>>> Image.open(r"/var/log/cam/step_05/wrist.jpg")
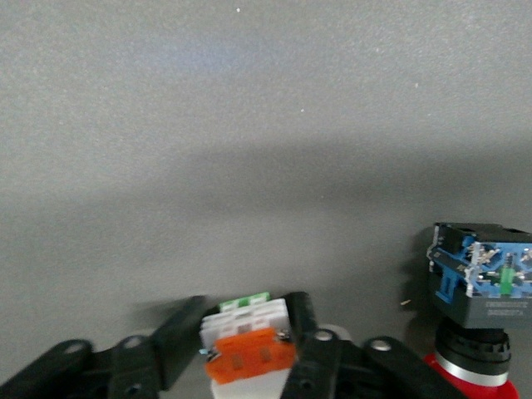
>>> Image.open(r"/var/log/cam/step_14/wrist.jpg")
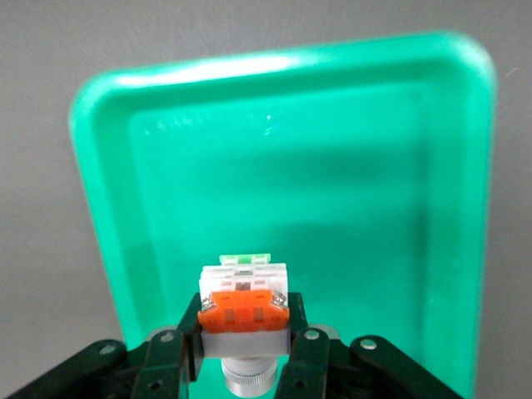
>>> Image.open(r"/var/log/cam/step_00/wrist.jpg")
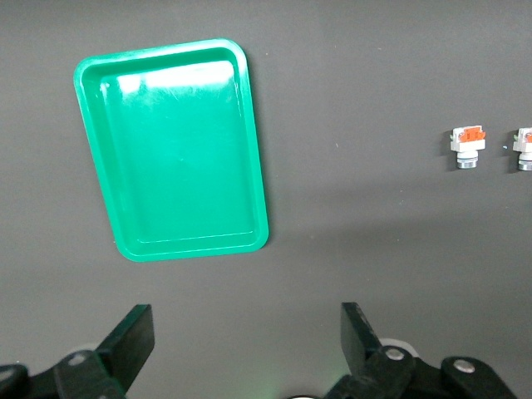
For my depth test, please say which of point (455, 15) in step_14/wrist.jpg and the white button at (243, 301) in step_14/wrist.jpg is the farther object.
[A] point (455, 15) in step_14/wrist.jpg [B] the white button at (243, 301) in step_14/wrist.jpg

A

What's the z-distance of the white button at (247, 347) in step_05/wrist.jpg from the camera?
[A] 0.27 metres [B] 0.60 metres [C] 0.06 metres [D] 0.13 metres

D

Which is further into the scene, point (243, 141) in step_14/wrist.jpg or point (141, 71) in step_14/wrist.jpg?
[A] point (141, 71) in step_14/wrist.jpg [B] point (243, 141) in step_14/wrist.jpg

B

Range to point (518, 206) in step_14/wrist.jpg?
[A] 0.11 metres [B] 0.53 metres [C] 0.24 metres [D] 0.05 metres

C

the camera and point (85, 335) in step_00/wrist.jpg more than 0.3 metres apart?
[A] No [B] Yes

B

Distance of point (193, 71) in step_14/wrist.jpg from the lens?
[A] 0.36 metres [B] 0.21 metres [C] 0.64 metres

B

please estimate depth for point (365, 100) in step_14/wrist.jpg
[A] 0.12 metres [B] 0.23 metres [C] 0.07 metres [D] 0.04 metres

B

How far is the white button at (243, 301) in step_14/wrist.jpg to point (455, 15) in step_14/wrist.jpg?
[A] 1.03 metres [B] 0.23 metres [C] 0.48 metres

B

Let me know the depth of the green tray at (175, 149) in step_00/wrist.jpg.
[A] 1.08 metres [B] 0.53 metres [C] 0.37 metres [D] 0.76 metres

B

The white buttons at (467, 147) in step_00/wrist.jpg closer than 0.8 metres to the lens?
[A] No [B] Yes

B

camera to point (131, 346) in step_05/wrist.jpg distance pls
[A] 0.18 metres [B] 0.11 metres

B

